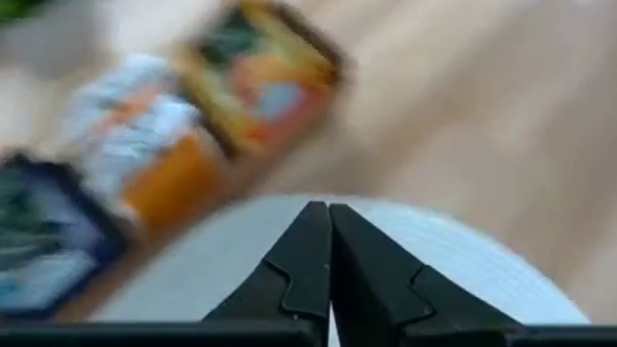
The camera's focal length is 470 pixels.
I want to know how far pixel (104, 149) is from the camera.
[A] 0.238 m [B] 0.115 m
A
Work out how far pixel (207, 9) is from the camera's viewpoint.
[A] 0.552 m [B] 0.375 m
B
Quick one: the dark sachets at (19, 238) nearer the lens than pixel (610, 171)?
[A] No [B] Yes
B
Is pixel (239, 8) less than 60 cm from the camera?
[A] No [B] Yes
B
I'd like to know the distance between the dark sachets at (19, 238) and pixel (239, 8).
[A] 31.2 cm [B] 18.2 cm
B
